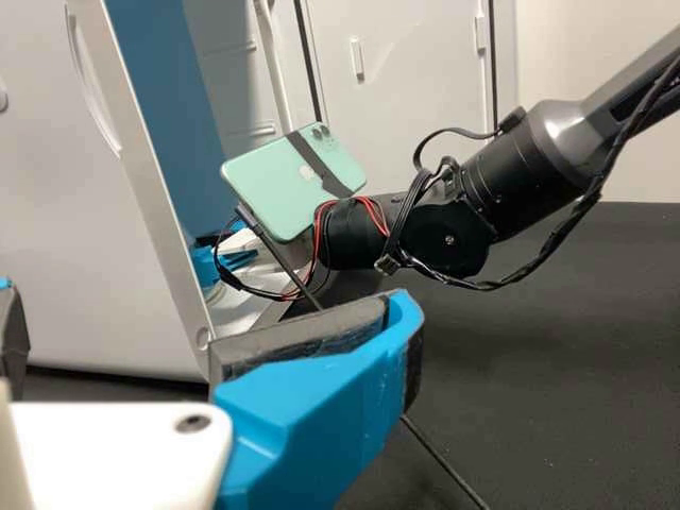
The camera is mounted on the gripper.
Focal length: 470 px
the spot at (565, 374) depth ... 14.5 inches
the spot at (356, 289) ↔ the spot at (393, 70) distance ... 9.8 inches
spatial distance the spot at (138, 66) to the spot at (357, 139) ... 9.4 inches
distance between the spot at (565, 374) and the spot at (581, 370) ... 0.5 inches
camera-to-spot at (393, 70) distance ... 21.0 inches
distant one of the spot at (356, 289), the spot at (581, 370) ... the spot at (356, 289)
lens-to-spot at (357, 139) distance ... 21.9 inches
